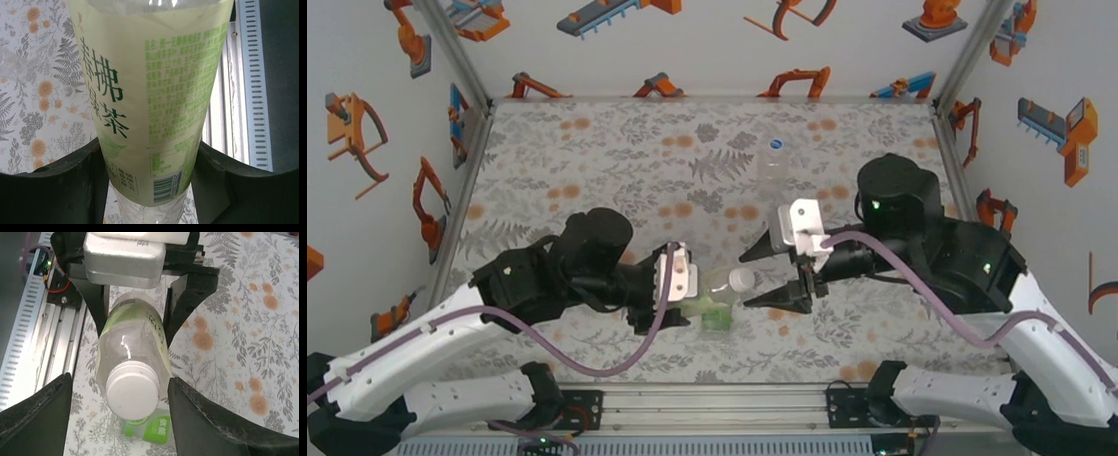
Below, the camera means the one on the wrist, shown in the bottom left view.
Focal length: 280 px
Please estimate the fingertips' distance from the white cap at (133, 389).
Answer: 0.3 inches, roughly.
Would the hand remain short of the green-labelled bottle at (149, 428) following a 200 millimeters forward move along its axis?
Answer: Nope
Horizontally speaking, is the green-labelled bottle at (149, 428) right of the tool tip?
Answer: Yep
